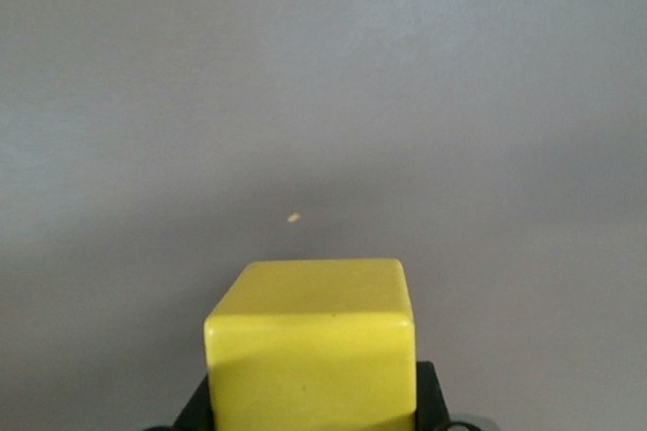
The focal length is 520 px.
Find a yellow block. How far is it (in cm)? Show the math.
Position in the image: (309, 337)
Edges: (210, 382), (413, 377)
Size in the image = sqrt((413 - 210)^2 + (382 - 377)^2) = 203 px
Physical size: about 4.8 cm
Depth = focal length * physical size / size in the image = 520 * 4.8 / 203 = 12.3 cm
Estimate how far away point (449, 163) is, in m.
0.305
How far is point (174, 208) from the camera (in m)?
0.315
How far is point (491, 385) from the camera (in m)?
0.333
